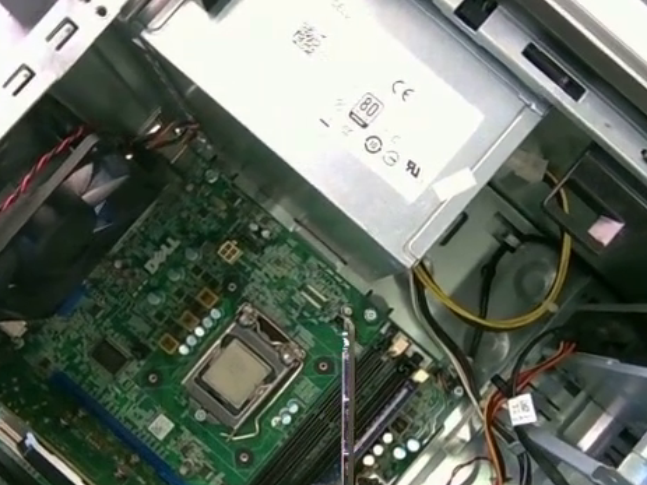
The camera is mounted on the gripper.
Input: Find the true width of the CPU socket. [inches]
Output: 2.6 inches.
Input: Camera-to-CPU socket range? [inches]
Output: 13.3 inches.
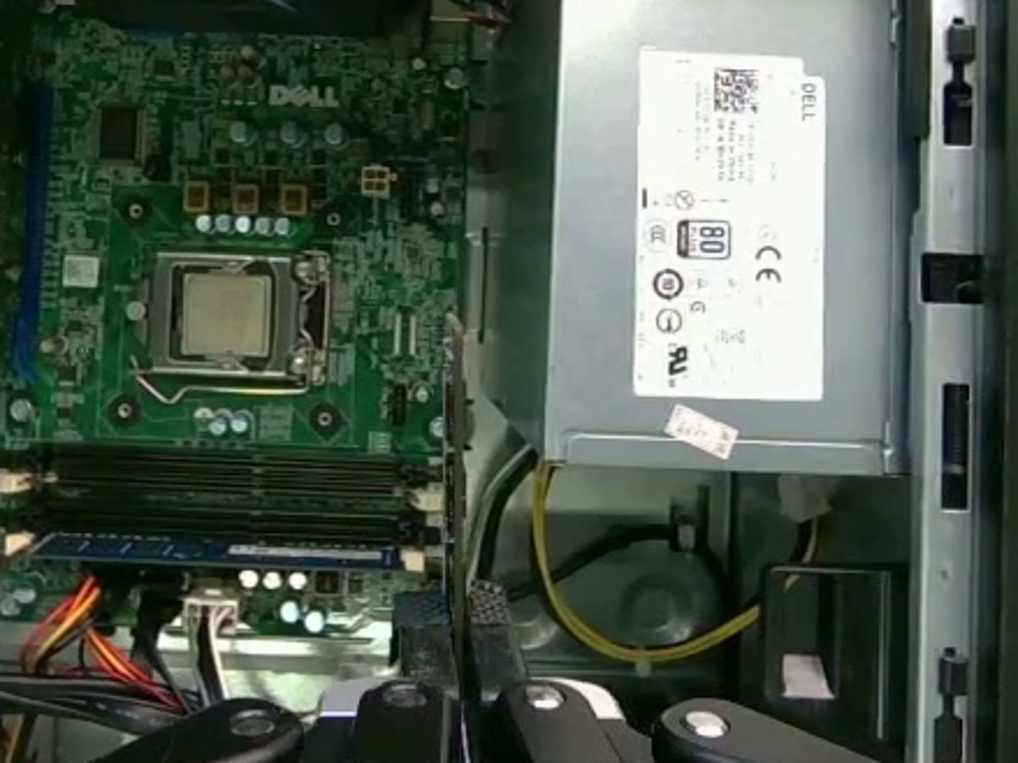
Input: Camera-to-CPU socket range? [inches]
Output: 13.3 inches.
